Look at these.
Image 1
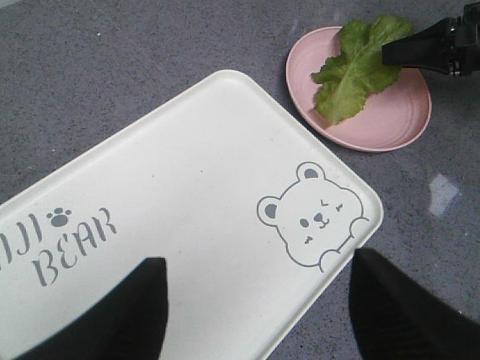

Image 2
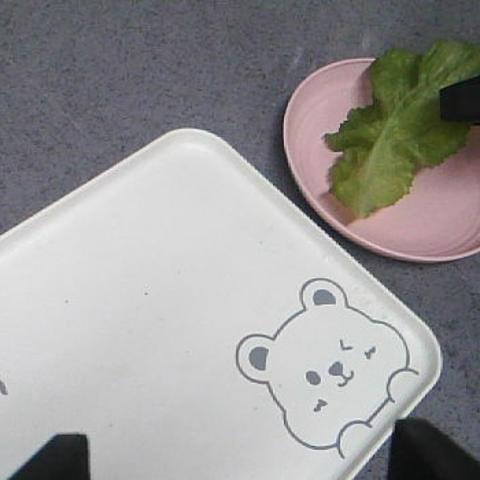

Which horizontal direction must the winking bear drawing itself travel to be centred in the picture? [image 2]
Left

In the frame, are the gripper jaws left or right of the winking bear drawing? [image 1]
Left

